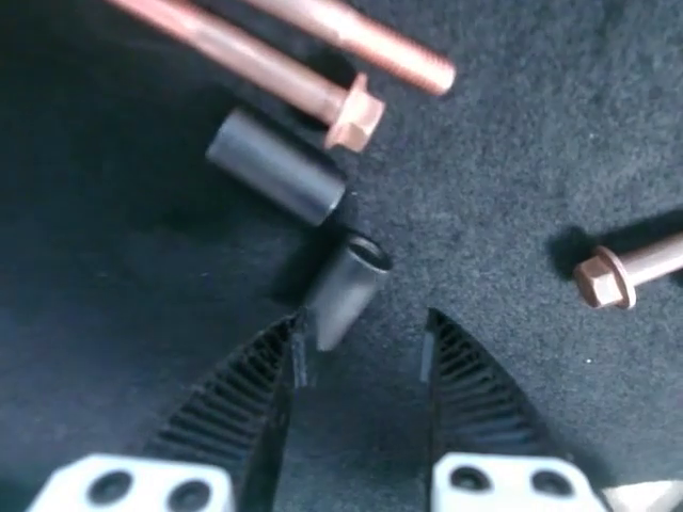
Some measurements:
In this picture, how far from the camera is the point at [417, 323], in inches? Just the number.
6.6

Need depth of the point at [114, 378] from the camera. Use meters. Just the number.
0.186

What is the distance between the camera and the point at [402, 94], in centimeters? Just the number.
13.2

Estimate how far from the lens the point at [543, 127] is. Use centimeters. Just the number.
13.4

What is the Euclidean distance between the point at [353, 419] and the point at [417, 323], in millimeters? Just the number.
52

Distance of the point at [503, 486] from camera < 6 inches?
yes

